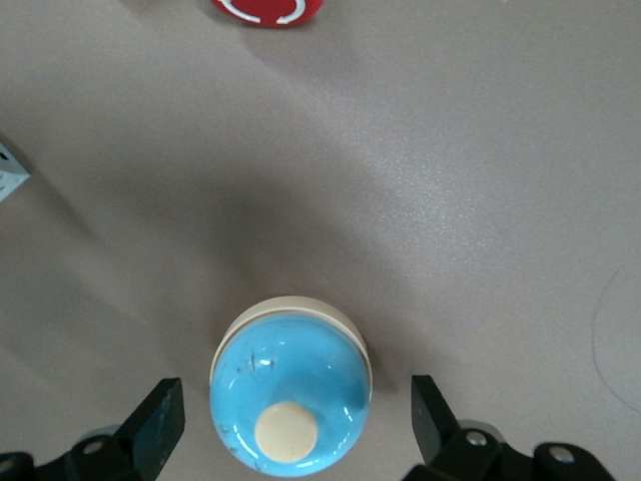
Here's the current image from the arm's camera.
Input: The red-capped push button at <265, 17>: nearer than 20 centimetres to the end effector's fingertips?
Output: Yep
